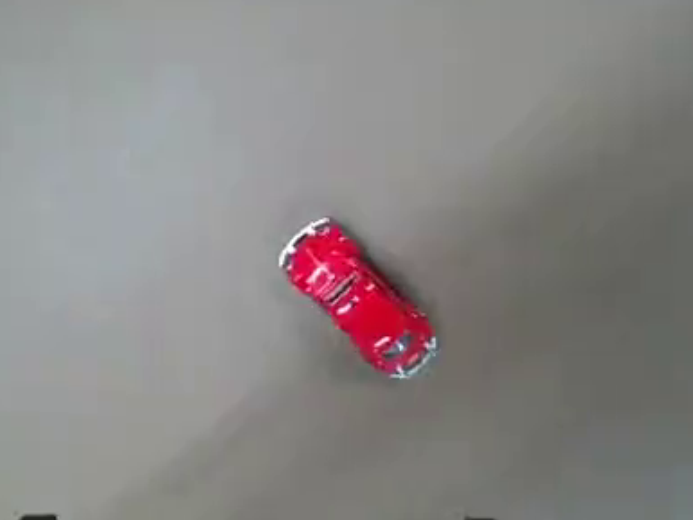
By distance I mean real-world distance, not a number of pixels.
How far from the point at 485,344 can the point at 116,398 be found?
0.829 feet

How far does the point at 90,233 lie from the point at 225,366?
126mm

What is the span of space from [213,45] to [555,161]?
0.741 ft

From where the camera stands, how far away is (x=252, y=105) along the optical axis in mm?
444

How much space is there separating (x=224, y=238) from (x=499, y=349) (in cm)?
19.6

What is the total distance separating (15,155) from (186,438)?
8.65 inches

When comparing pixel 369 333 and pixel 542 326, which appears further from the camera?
pixel 542 326

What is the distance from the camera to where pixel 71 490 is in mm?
474

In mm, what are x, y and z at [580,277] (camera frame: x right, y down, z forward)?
(151, 12, 462)

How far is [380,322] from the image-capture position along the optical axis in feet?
1.42

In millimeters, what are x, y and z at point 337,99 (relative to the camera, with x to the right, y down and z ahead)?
(-6, -100, 445)

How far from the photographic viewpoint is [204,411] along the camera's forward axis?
0.47 meters

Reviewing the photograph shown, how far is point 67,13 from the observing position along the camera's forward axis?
43.5cm

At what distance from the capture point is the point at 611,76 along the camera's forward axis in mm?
446

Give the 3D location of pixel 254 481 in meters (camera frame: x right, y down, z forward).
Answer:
(-0.064, 0.155, 0.476)

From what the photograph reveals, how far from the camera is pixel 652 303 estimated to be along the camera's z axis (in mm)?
464

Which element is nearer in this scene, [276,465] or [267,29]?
[267,29]

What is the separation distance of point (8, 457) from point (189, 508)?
134 millimetres

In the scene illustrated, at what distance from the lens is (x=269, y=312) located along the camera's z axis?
0.46 m

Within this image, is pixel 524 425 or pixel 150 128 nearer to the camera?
pixel 150 128

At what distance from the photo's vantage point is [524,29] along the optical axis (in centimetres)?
44.1
